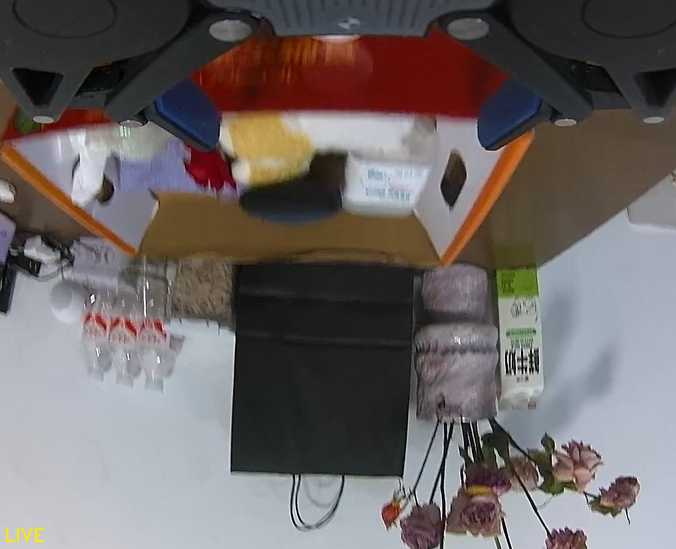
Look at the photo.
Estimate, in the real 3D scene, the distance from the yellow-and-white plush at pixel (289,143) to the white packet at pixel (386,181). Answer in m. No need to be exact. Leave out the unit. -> 0.09
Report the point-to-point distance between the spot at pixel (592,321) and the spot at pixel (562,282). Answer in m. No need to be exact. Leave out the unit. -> 0.11
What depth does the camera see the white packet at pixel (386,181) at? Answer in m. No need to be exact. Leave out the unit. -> 0.30
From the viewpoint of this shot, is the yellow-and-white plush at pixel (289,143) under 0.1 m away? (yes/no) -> no
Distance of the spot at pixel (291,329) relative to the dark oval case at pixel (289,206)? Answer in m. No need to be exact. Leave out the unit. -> 0.33
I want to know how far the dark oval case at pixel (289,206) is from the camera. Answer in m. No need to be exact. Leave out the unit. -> 0.28
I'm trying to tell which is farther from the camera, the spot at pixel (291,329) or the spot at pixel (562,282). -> spot at pixel (562,282)
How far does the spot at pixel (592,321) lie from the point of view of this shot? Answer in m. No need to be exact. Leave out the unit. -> 0.73
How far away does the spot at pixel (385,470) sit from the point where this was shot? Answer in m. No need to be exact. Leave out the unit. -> 0.55
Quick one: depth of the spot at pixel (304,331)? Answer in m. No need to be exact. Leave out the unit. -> 0.59
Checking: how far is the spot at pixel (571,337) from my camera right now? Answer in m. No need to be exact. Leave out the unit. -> 0.72
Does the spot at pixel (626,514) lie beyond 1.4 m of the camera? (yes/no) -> no
